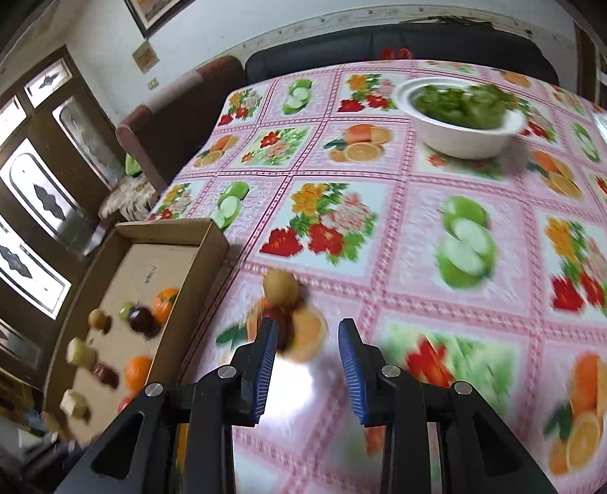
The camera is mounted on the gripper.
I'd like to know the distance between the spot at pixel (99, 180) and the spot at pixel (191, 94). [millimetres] 2087 mm.
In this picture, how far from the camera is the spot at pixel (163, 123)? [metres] 1.04 m.
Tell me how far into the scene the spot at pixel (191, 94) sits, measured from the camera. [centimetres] 113 cm.
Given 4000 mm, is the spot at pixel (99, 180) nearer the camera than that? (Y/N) Y.
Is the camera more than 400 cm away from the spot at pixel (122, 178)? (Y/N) N.
